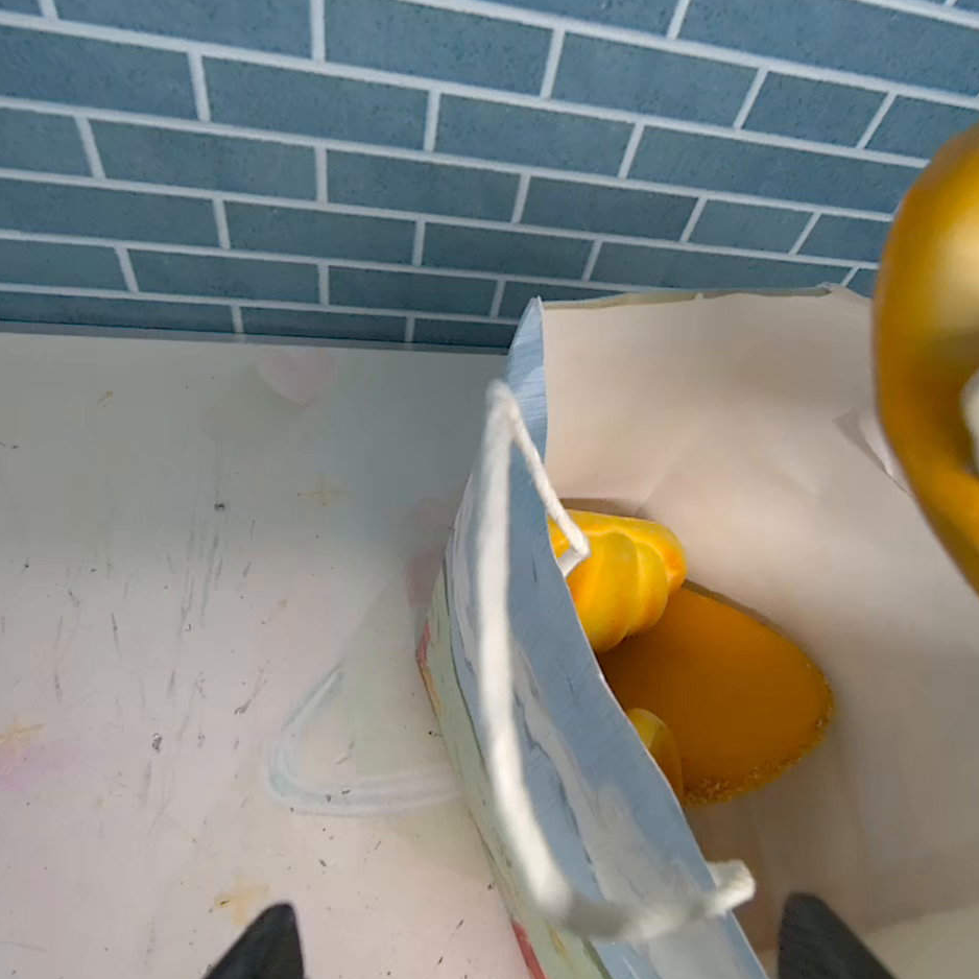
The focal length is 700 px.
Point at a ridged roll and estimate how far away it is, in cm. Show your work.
Position in the image: (619, 576)
Edge pixels: (626, 517), (626, 637)
Span in pixels = 637 − 517 = 120 px
True span ≈ 5.0 cm
Depth = focal length × true span / span in pixels = 700 × 5.0 / 120 = 29.2 cm
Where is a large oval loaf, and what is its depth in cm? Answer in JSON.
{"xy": [713, 707], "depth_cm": 29.3}
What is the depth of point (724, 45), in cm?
38.9
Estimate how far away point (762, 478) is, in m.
0.27
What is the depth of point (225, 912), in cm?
34.2
